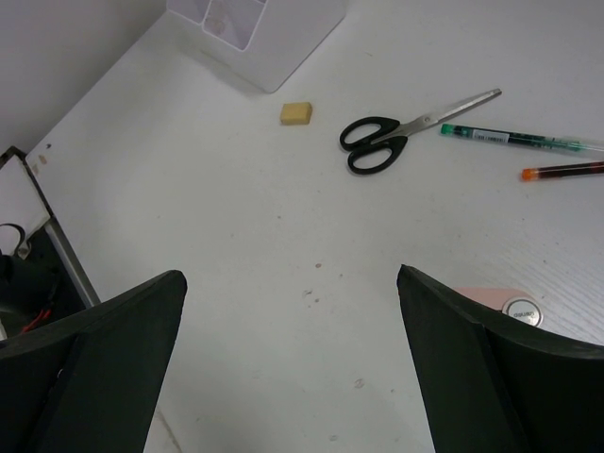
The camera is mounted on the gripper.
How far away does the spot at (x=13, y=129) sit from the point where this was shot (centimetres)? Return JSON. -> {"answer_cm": 62.0}
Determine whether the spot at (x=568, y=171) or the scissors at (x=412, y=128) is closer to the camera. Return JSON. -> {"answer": "spot at (x=568, y=171)"}
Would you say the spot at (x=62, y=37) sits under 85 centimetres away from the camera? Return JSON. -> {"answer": true}
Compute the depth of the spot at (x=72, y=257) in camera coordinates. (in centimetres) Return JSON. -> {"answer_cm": 48.6}
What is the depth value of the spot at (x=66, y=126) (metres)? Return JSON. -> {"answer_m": 0.603}
